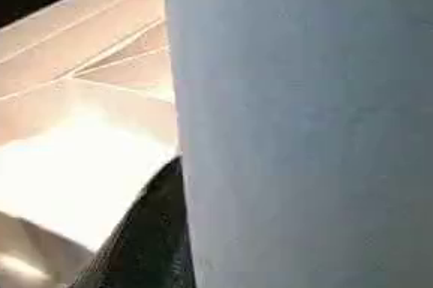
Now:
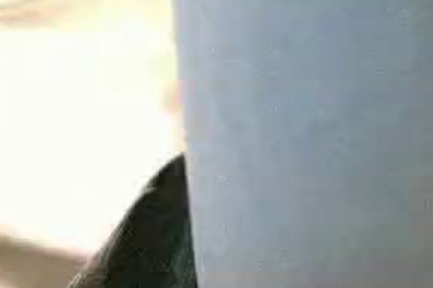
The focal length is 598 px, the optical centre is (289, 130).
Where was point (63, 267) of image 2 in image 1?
out of view
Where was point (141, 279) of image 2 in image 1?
on the gripper
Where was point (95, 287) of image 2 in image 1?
on the gripper
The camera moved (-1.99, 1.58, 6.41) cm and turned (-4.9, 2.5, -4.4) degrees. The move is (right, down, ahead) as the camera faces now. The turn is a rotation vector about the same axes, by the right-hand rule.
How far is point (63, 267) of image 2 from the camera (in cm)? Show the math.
In image 1: out of view, so can't triangulate
Depth by eye ≈ 16.6 cm
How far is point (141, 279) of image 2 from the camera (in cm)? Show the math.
In image 1: it moves with the camera, so can't triangulate
Depth by eye ≈ 6.8 cm
